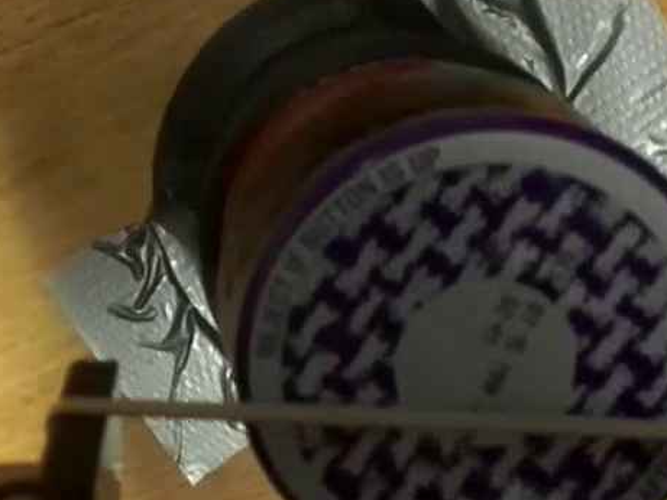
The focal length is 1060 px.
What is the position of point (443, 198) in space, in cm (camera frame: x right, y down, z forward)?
(1.4, -0.6, 13.7)

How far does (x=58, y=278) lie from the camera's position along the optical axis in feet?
0.903

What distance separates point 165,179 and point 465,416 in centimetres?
14.7

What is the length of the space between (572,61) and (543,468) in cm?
15.2

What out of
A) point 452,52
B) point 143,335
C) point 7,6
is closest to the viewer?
point 452,52

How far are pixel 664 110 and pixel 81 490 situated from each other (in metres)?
0.203

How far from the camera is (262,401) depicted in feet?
0.461

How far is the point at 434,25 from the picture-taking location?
262 mm

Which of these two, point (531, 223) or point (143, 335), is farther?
point (143, 335)

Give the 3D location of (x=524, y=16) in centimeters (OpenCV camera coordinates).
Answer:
(4.6, -5.7, 26.8)

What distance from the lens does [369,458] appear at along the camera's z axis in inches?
5.65

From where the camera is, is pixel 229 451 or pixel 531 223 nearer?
pixel 531 223

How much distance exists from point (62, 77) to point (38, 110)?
11 millimetres

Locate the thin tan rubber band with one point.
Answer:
(468, 422)

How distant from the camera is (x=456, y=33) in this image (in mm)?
264

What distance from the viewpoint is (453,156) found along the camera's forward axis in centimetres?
13.5

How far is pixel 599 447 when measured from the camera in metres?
0.147

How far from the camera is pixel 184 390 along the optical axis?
0.285m
